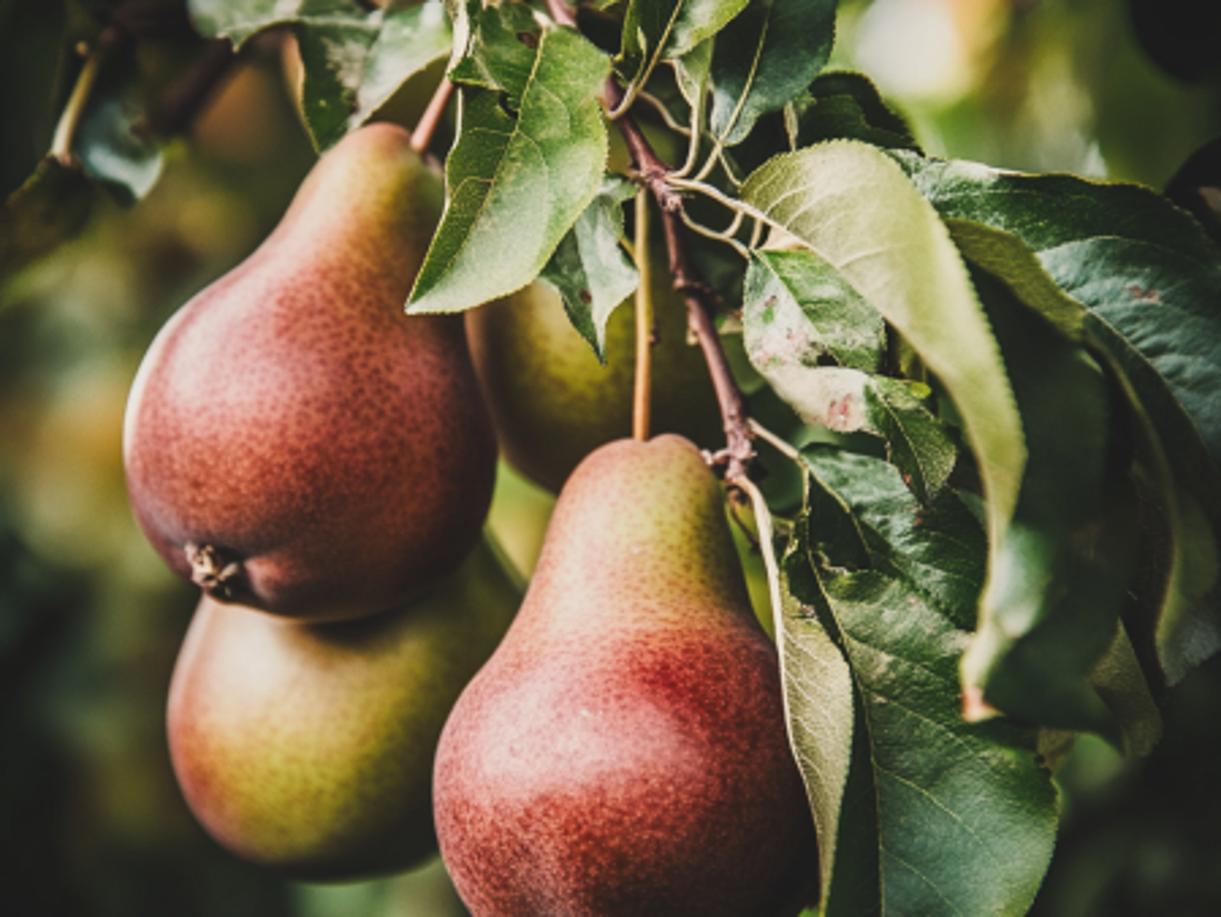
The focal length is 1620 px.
[request] Measure the point at [451, 503] to the twig near [712, 351], straight line. In meters, please.
[reply] Best guess: 0.058 meters.
[request] Is the pear bottom near [329, 725] in front of the point at [780, 20], as seen from the camera? (yes/no)
[reply] no
[request] Which is nearer to the camera, would you say: the point at [378, 633] or the twig near [712, 351]?
[reply] The twig near [712, 351] is closest.
[request] Calculate the distance from the pear near [316, 408] to the pear bottom near [329, 725]. In meters, please.
[reply] 0.079 meters
[request] Please tell me whether the point at [188, 687] or the pear stem near [644, 321] is farther from the camera.
[reply] The farther one is the point at [188, 687].
[request] How far away does the pear near [316, 408] sit from the point where this was shot (meters)?
[reply] Maybe 0.295 meters.
[request] Could you estimate how far the point at [451, 503] is from the camera (meters)?
[reply] It's roughly 0.309 meters from the lens.
